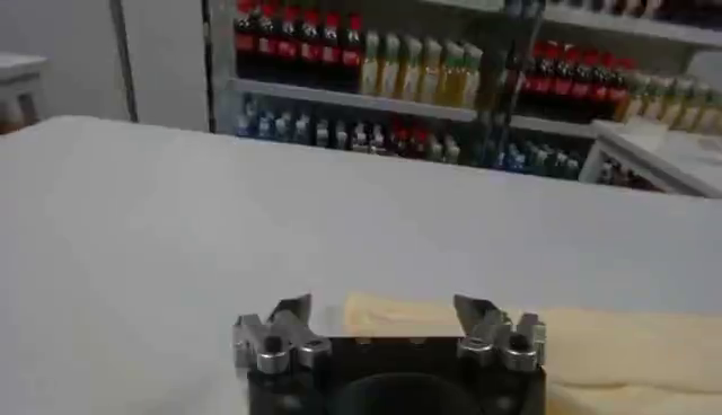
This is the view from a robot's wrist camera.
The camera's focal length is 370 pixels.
[INFO] distance camera to the spot at pixel (80, 49): 1.82 metres
[INFO] distance camera to the spot at pixel (678, 187): 0.87 metres
[INFO] distance camera to the spot at pixel (626, 140): 1.03 metres
[INFO] distance camera to the spot at pixel (188, 89): 1.93 metres
[INFO] distance camera to the spot at pixel (97, 99): 1.93 metres
